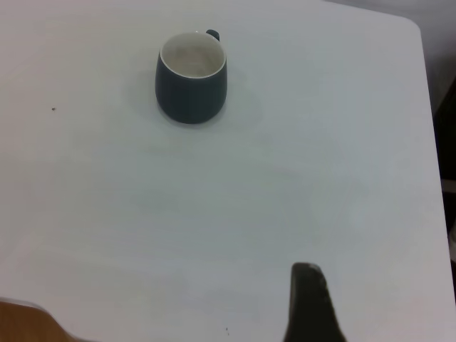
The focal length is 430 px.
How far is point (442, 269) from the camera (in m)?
0.498
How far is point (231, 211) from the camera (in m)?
0.507
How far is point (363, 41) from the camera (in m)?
0.675
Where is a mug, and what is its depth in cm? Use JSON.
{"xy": [184, 78], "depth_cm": 50.3}
